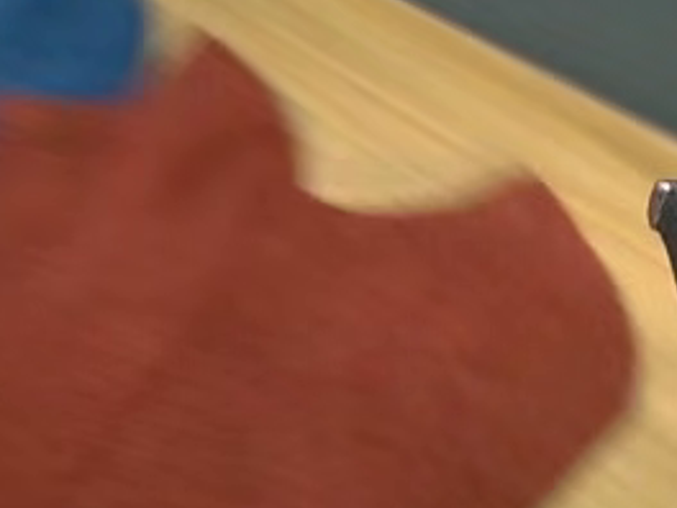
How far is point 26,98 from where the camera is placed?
26.7cm

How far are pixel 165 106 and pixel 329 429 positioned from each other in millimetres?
93

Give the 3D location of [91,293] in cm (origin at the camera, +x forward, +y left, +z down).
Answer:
(25.5, 6.4, 1.0)

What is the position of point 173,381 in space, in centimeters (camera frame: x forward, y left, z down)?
(24.8, 4.1, 3.0)

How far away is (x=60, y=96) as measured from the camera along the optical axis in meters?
0.272

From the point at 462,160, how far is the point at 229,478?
9.6cm

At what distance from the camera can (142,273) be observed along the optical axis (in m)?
0.256

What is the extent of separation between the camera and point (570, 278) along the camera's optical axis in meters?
0.243

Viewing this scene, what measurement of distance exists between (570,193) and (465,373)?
5.2 centimetres

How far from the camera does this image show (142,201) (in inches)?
10.19

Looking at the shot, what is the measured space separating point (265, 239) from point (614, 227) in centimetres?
8.4

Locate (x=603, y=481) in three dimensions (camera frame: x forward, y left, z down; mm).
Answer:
(236, -57, 49)

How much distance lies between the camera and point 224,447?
0.794 ft

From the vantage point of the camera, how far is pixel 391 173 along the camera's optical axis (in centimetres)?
26.0

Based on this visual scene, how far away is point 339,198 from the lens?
0.260 metres

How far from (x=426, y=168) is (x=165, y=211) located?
68 mm

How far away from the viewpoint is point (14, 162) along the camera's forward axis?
263 mm
